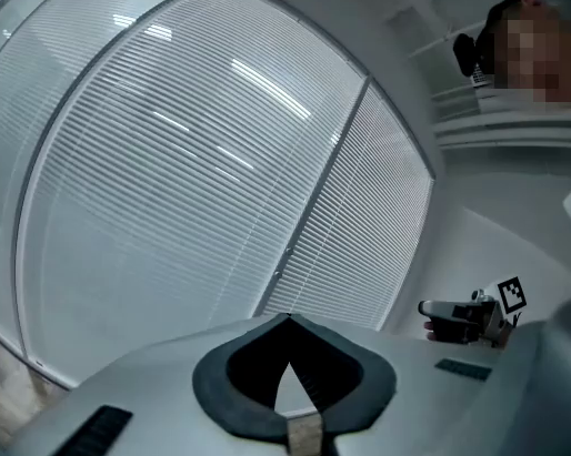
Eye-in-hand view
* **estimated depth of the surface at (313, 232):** 76.6 centimetres.
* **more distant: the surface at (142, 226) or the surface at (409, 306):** The surface at (409, 306).
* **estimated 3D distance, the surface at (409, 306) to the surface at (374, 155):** 145.2 centimetres.
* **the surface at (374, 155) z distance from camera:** 90.7 centimetres.
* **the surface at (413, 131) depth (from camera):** 106.0 centimetres.
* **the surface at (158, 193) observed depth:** 49.3 centimetres.
